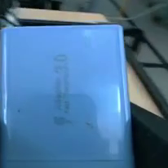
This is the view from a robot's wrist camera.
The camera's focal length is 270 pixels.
- What distance is the light blue block near (63, 105) from the camera at?
A: 0.042 meters
B: 0.082 meters
- B
- Assess if pixel (163, 34) is at a larger distance from the camera than pixel (37, 114).
A: Yes
B: No
- A
- How much more remote from the camera is pixel (109, 10) than pixel (126, 40)?
A: 1.024 meters
B: 0.502 meters
C: 4.275 meters
D: 2.093 meters
- D
- What is the depth value of pixel (31, 51)?
A: 0.144 meters
B: 0.084 meters
- B
- Pixel (83, 159) — depth?
A: 0.081 meters
B: 0.037 meters
- A
- From where this photo was taken, how far away is pixel (30, 130)?
A: 0.079 meters
B: 0.048 meters
- A
- Can you measure the light blue block near (63, 105) to pixel (83, 159)?
- 0.017 meters.
